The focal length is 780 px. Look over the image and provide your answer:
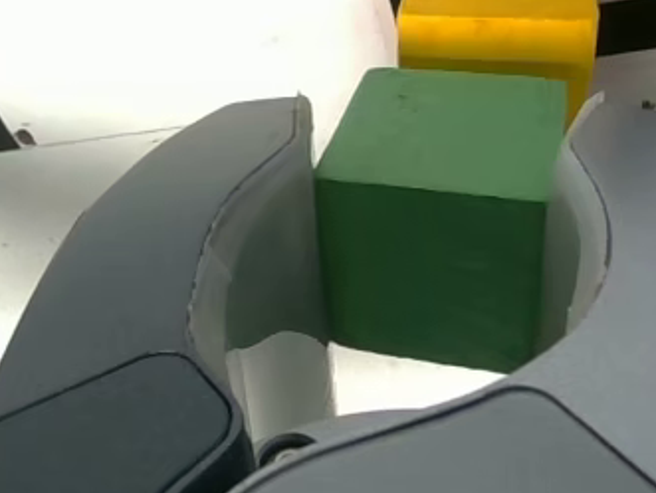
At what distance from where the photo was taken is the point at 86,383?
75mm

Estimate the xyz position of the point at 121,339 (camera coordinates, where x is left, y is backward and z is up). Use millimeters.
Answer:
(21, -79, -9)

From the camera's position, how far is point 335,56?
0.845 ft

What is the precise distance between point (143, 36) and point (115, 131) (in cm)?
4.9

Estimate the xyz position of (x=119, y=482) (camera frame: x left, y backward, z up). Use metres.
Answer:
(0.018, -0.067, -0.020)

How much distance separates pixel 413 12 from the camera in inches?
6.19

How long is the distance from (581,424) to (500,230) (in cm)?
5.1

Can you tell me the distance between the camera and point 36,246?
1.188 feet

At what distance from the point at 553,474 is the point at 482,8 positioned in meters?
0.12

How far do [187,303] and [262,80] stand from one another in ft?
0.66

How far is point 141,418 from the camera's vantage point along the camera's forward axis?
71 millimetres

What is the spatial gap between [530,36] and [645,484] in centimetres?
11.1

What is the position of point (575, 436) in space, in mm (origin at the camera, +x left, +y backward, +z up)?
(-19, -61, -15)

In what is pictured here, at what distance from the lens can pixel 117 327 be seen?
3.15 inches

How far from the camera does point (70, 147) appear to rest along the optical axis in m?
0.31

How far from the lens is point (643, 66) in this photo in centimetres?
23.8

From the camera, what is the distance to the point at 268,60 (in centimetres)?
26.4
